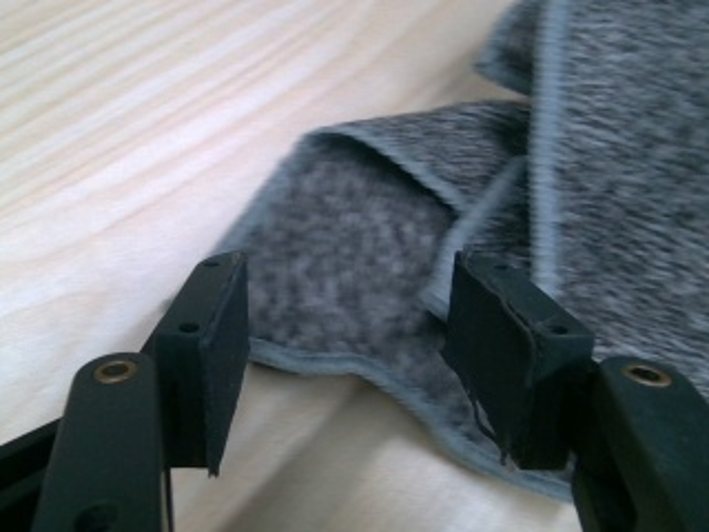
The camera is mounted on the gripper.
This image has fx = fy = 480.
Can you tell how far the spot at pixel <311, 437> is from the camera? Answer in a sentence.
The camera sees the spot at pixel <311, 437> at a depth of 11.2 centimetres.
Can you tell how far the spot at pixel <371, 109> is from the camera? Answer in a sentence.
The camera sees the spot at pixel <371, 109> at a depth of 16.0 centimetres.
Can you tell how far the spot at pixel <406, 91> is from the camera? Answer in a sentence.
The camera sees the spot at pixel <406, 91> at a depth of 16.7 centimetres.
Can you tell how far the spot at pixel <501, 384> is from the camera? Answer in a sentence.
The camera sees the spot at pixel <501, 384> at a depth of 7.6 centimetres.
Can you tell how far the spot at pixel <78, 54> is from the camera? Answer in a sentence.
The camera sees the spot at pixel <78, 54> at a depth of 14.2 centimetres.
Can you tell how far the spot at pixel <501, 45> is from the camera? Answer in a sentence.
The camera sees the spot at pixel <501, 45> at a depth of 14.5 centimetres.
